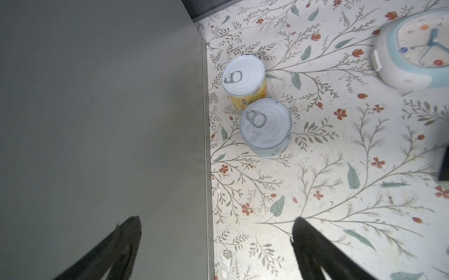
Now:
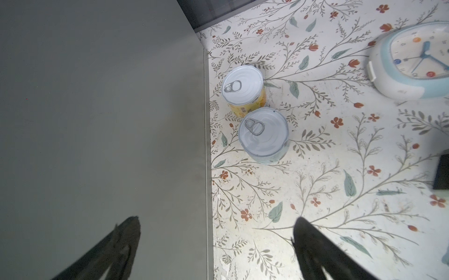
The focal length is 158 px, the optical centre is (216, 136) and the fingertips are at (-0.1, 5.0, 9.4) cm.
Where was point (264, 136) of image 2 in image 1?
[266, 128]
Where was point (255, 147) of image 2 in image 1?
[257, 140]
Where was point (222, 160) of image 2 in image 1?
[222, 154]
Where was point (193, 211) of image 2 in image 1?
[193, 206]
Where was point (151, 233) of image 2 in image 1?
[151, 232]
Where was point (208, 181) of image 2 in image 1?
[208, 175]
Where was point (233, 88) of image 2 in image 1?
[234, 78]
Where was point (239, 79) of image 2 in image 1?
[240, 70]
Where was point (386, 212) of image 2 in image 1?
[391, 204]
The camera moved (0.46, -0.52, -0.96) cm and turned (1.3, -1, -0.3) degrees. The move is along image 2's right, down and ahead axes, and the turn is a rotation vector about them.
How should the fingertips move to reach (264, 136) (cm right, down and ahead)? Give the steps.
Same point in image 1: (266, 128)
Lens distortion: small
With the camera's turn undone = (266, 128) rotated by (-1.3, 1, 0.3) degrees = (269, 132)
Shift in x = 269 - 264 = 5 px, too small to triangulate
Estimated depth: about 23.7 cm
Right of the camera = (x - centre x) * depth / focal length = (264 - 216) * 23.7 / 158 = 7.2 cm
Down from the camera = (y - centre y) * depth / focal length = (136 - 136) * 23.7 / 158 = 0.0 cm
Offset = (right, down, depth) - fingertips = (7.2, 0.0, 23.7) - (-0.1, 5.0, 9.4) = (7.3, -5.0, 14.3) cm
Between the fingers? no
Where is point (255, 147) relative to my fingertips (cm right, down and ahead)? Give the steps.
Same point in image 1: (257, 140)
Lens distortion: small
With the camera's turn undone = (257, 140) rotated by (-1.3, 1, 0.3) degrees = (260, 144)
Shift in x = 260 - 255 = 5 px, too small to triangulate
Estimated depth: about 23.8 cm
Right of the camera = (x - centre x) * depth / focal length = (255 - 216) * 23.8 / 158 = 5.9 cm
Down from the camera = (y - centre y) * depth / focal length = (147 - 136) * 23.8 / 158 = 1.7 cm
Offset = (right, down, depth) - fingertips = (5.9, 1.7, 23.8) - (-0.1, 5.0, 9.4) = (6.0, -3.3, 14.4) cm
Between the fingers? no
